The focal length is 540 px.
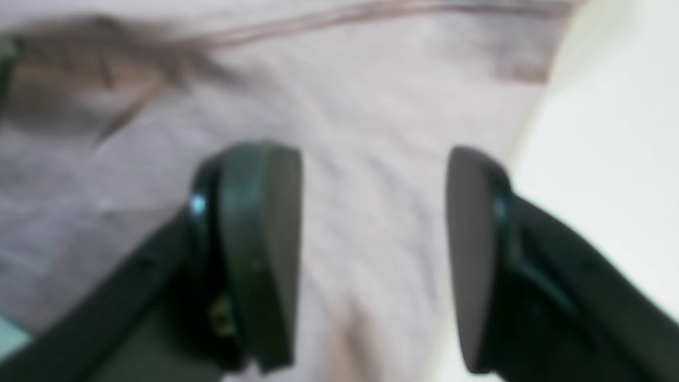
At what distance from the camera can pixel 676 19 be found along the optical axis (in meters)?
0.189

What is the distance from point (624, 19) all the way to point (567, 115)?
0.041 m

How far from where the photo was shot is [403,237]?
16.4cm

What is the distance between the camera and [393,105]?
0.167m

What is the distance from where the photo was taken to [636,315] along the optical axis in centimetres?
6.5

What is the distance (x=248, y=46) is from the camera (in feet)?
0.522

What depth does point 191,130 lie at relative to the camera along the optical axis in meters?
0.158

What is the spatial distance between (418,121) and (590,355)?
0.111m

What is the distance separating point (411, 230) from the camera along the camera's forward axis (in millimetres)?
164

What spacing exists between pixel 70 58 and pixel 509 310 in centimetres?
13.4

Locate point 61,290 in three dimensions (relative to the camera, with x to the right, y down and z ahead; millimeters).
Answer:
(-76, 27, 149)

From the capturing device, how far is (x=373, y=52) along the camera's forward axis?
0.548ft

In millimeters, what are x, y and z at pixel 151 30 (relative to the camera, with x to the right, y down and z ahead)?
(-50, -43, 151)

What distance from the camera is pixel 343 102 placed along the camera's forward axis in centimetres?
16.4

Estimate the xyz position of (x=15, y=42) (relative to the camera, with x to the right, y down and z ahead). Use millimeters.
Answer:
(-86, -39, 151)

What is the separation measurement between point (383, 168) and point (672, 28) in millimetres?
120

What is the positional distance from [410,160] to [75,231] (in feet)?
0.318
